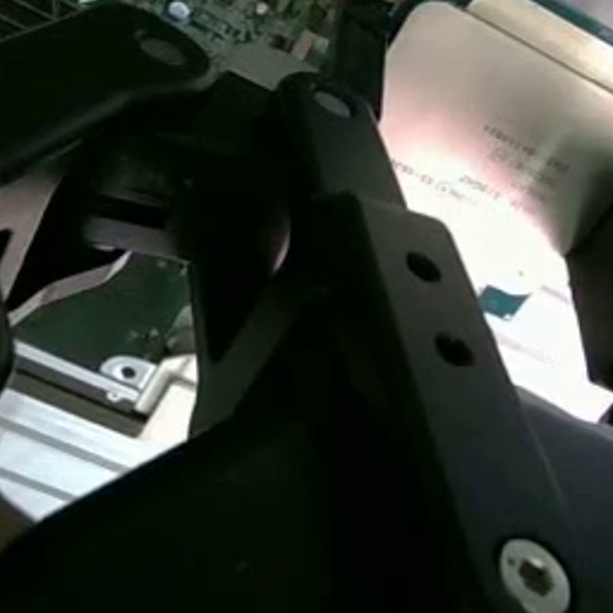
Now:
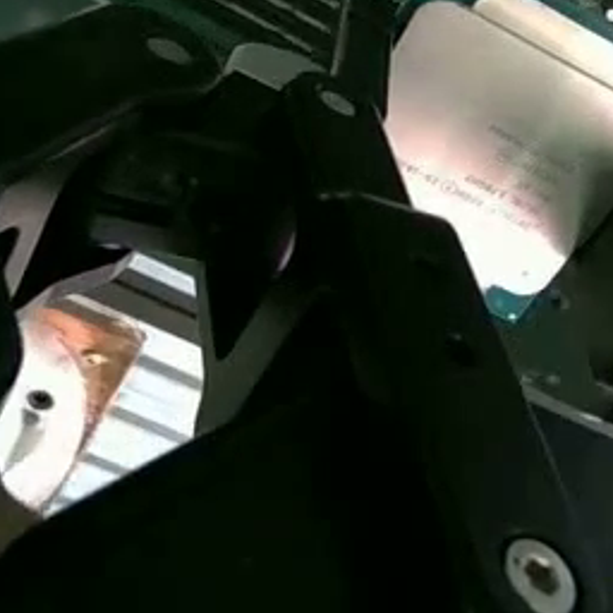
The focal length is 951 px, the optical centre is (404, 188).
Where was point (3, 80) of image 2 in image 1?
on the gripper
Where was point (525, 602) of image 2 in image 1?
on the gripper
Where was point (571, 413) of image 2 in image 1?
on the gripper
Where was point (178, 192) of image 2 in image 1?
on the gripper
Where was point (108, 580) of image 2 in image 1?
on the gripper
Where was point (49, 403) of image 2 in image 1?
out of view
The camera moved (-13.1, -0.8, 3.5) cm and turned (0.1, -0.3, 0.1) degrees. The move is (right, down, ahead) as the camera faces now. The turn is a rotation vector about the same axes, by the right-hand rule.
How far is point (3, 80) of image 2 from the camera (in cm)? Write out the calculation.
In image 1: it moves with the camera, so can't triangulate
Depth ≈ 9.3 cm
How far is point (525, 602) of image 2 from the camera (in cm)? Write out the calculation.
In image 1: it moves with the camera, so can't triangulate
Depth ≈ 6.2 cm
